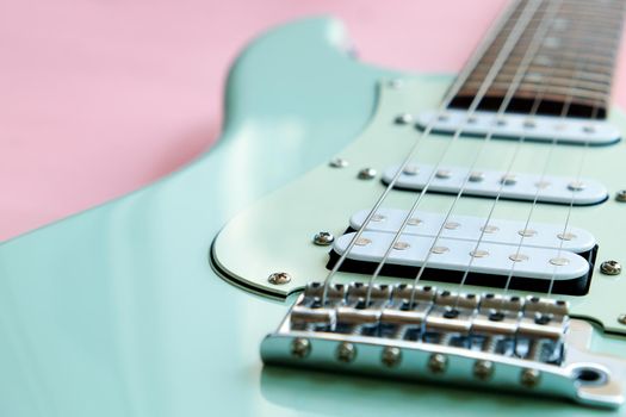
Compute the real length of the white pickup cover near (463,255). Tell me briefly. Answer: It comes to about 6.8cm.
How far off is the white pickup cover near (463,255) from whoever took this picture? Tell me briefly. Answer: Approximately 41.5cm.
